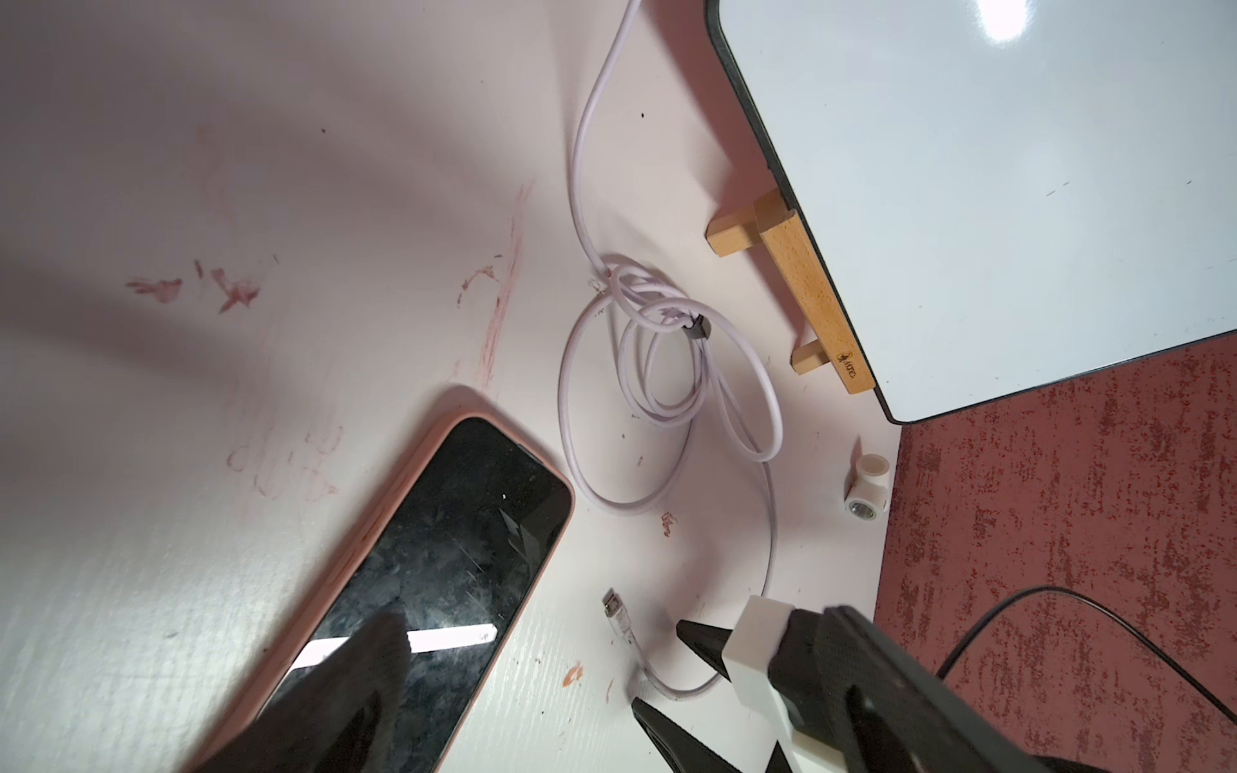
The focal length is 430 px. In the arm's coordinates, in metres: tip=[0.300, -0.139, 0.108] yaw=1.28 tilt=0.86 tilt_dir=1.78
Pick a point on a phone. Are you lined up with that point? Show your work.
Phone: at (444, 556)
Going straight down, the gripper lands at: (439, 515)
Gap right in the picture ~ 0.001 m
Gap up in the picture ~ -0.015 m
Picture right, in the arm's axes = (cos(yaw), sin(yaw)) = (cos(1.28), sin(1.28)) = (0.287, 0.958)
Picture up, in the arm's axes = (-sin(yaw), cos(yaw)) = (-0.958, 0.287)
Move = gap right * picture right + gap up * picture up = 0.001 * (0.287, 0.958) + (-0.015) * (-0.958, 0.287) = (0.015, -0.003) m
Goal = tip + move = (0.300, -0.139) + (0.015, -0.003) = (0.315, -0.142) m
Distance to move = sqrt(0.015**2 + (-0.003)**2) = 0.015 m
Lined up (within 0.02 m)? 0.015 < 0.02, so yes
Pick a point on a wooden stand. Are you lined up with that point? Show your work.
Wooden stand: at (767, 223)
Going straight down, the gripper lands at: (439, 515)
Gap right in the picture ~ 0.167 m
Gap up in the picture ~ 0.117 m
Picture right, in the arm's axes = (cos(yaw), sin(yaw)) = (cos(1.28), sin(1.28)) = (0.287, 0.958)
Picture up, in the arm's axes = (-sin(yaw), cos(yaw)) = (-0.958, 0.287)
Move = gap right * picture right + gap up * picture up = 0.167 * (0.287, 0.958) + 0.117 * (-0.958, 0.287) = (-0.064, 0.194) m
Goal = tip + move = (0.300, -0.139) + (-0.064, 0.194) = (0.236, 0.055) m
Distance to move = sqrt((-0.064)**2 + 0.194**2) = 0.204 m
Lined up (within 0.02 m)? 0.204 >= 0.02, so no
